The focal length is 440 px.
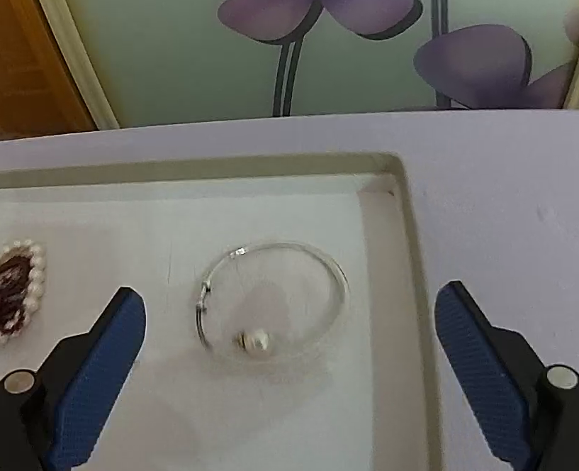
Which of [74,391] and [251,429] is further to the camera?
[251,429]

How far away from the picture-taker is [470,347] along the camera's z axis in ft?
0.299

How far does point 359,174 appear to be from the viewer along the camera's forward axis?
9.15 inches

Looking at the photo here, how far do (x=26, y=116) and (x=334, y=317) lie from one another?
5.687 ft

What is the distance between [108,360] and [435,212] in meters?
0.187

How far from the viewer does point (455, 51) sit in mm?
575

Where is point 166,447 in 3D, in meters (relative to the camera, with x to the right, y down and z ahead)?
(-0.054, 0.096, 0.174)

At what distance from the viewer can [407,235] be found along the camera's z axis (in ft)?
0.672

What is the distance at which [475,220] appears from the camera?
0.729 feet

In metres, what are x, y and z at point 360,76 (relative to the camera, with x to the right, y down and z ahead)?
(0.109, -0.241, 0.629)

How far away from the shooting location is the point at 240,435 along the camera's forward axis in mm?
174

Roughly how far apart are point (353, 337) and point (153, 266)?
0.110 m

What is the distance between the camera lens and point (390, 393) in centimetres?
17.7

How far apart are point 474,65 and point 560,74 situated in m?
0.163

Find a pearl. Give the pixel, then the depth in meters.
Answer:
[258,342], 0.193 meters

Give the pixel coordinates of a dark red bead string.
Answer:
(6, 298)

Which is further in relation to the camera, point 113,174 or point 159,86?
point 159,86

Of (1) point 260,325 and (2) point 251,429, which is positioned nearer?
(2) point 251,429

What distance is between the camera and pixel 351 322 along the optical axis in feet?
0.651
